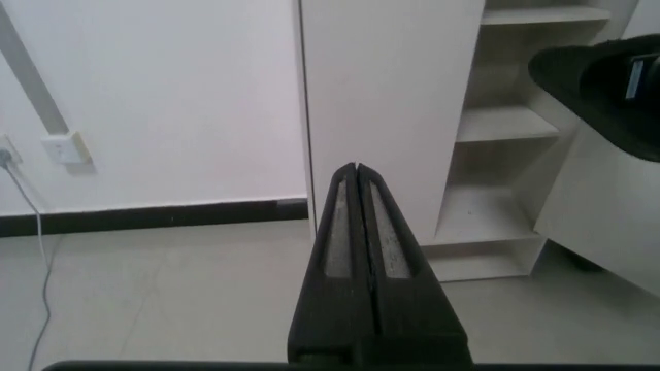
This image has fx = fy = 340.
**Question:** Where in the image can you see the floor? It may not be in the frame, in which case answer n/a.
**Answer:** (155, 299)

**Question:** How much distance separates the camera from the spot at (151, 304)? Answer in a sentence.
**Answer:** Along the camera's viewing axis, the spot at (151, 304) is 609 mm out.

